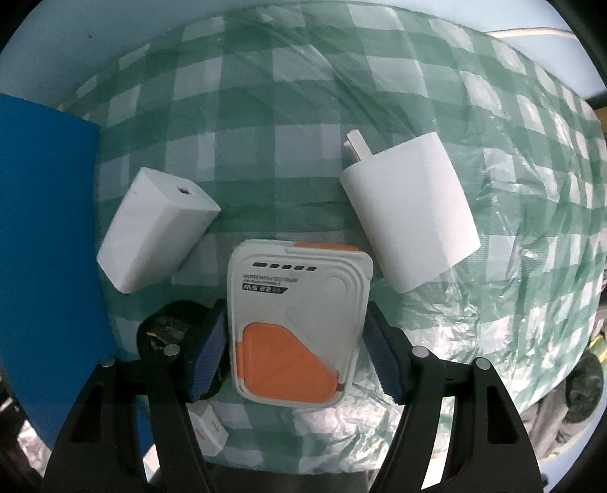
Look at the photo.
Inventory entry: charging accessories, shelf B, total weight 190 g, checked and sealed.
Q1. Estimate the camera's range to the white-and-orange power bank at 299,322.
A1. 93 mm

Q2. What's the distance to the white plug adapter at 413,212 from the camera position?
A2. 72 mm

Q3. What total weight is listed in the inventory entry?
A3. The listed total weight is 190 g.

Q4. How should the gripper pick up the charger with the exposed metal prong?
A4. Grip it by the sides of its white body and avoid pressing on the prong.

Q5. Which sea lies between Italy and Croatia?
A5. The Adriatic Sea

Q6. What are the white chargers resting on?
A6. They are resting on a green and white checked cover.

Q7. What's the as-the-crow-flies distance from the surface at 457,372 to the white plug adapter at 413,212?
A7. 61 mm

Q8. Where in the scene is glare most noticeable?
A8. On the shiny cover, lower right

